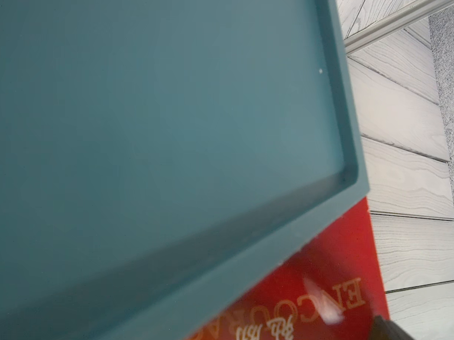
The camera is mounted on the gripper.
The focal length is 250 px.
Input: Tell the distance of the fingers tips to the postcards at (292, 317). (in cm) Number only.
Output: 1.6
